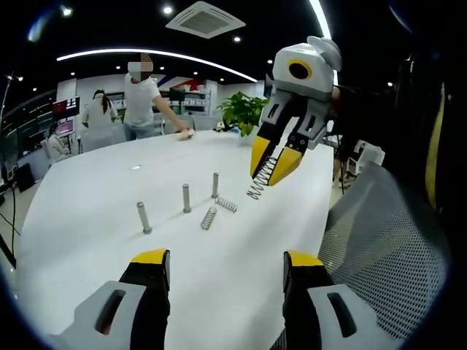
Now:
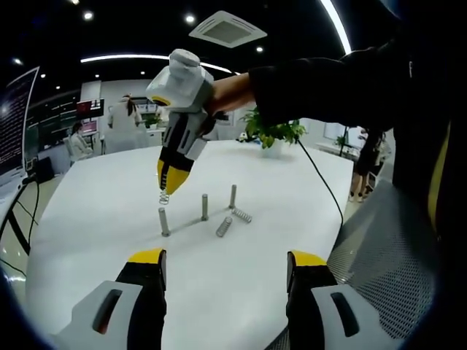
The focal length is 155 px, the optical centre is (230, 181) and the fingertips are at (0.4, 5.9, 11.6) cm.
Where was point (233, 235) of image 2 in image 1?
[218, 226]
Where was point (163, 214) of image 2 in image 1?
[143, 209]
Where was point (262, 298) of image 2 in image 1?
[257, 293]
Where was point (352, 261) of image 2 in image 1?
[342, 248]
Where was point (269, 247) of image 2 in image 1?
[258, 237]
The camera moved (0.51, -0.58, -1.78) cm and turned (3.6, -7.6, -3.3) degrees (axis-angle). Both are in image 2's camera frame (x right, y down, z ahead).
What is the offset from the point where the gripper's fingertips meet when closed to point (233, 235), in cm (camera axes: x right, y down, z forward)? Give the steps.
In image 1: (218, 226)
Lens distortion: small
Corrected for the turn = (218, 226) rotated by (-3.6, 7.6, 3.3) degrees = (236, 236)
Disparity in x = 236 - 233 = 3 px, too small to triangulate
Estimated depth ≈ 28.3 cm
Right of the camera ≈ 0.5 cm
Down from the camera ≈ 10.3 cm
Offset = (right, down, depth) - fingertips = (0.5, 10.3, 28.3) - (0.4, 5.9, 11.6) = (0.1, 4.4, 16.7) cm
Between the fingers? no
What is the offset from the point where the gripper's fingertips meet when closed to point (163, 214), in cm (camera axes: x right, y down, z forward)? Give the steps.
In image 1: (143, 209)
Lens distortion: too large to triangulate
Estimated depth ≈ 24.1 cm
Right of the camera ≈ -11.2 cm
Down from the camera ≈ 5.6 cm
Offset = (right, down, depth) - fingertips = (-11.2, 5.6, 24.1) - (0.4, 5.9, 11.6) = (-11.6, -0.3, 12.5) cm
Between the fingers? no
